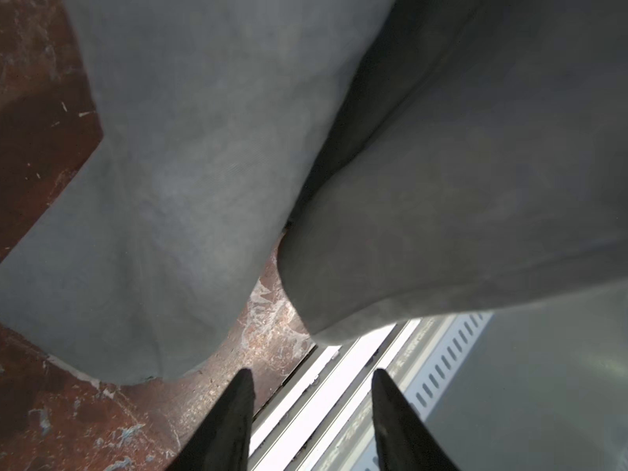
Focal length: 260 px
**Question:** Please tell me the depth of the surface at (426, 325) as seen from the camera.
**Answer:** From the lens, the surface at (426, 325) is about 10.5 in away.

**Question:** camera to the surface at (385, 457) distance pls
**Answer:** From the lens, the surface at (385, 457) is about 3.2 in away.

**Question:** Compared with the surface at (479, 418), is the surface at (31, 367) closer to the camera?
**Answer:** yes

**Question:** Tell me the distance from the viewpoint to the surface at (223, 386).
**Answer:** The camera sees the surface at (223, 386) at a depth of 7.6 in.

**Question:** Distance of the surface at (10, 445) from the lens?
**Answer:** In camera coordinates, the surface at (10, 445) has a depth of 6.0 in.

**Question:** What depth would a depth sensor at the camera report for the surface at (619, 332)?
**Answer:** From the viewpoint of this photo, the surface at (619, 332) is 15.8 in away.

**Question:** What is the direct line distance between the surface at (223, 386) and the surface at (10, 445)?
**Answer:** The surface at (223, 386) and the surface at (10, 445) are 4.6 in apart.

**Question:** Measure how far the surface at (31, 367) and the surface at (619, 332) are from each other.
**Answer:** The 3D distance between the surface at (31, 367) and the surface at (619, 332) comes to 26.7 in.

